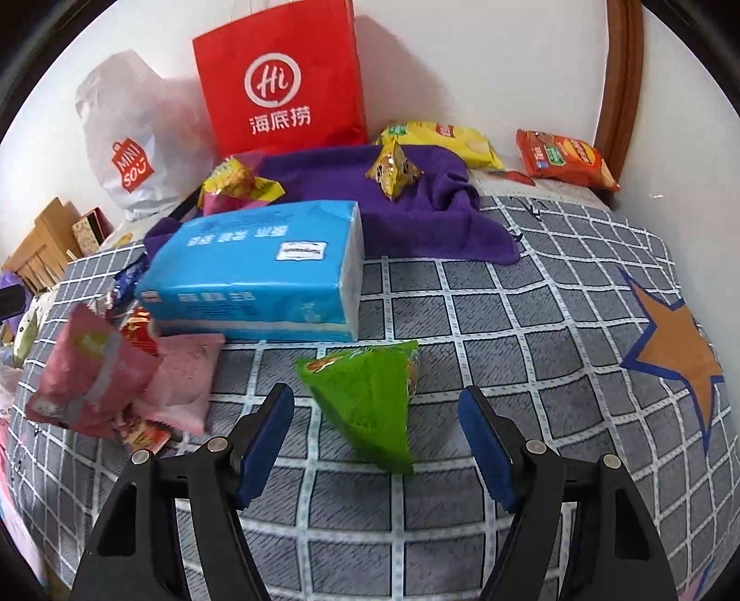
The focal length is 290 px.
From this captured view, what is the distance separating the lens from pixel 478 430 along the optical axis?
0.290 feet

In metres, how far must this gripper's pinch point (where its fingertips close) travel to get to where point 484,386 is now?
0.065

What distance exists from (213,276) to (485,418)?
0.153m

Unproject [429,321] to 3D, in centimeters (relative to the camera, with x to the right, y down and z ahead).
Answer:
(3.5, 0.4, 18.4)

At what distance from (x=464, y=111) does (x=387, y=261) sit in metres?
0.369

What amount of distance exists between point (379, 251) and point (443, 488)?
0.176 metres

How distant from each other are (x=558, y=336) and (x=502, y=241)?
0.092 meters

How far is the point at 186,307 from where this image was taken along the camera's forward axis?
0.153 meters

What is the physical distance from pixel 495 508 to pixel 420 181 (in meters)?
0.313

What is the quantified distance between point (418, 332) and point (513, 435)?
0.107 m

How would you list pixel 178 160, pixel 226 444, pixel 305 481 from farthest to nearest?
pixel 178 160 → pixel 305 481 → pixel 226 444

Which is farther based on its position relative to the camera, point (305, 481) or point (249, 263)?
point (249, 263)

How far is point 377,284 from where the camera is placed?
20.9 cm

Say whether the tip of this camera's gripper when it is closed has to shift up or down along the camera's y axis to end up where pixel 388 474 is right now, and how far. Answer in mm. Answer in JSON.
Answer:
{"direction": "down", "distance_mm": 41}

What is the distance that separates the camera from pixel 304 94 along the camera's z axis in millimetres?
286

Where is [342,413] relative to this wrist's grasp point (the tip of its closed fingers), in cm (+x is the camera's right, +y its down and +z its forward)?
(-1.5, 0.5, -1.6)

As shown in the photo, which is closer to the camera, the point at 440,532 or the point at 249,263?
the point at 440,532

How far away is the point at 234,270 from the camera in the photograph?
0.144 metres

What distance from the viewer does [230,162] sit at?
0.251 metres

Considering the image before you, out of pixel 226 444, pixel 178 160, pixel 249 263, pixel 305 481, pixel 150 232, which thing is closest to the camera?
pixel 226 444

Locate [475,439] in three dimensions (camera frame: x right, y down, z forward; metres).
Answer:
(0.036, 0.045, 0.091)

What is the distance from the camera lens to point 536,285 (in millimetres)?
195

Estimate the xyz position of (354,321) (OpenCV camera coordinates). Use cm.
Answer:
(-1.3, 0.4, 16.7)

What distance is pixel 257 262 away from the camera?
14.6 centimetres

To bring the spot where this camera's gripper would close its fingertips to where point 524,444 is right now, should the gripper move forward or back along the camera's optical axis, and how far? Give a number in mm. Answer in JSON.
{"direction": "back", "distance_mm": 58}

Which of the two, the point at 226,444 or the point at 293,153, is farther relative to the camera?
the point at 293,153

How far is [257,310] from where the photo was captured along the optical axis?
0.152 m
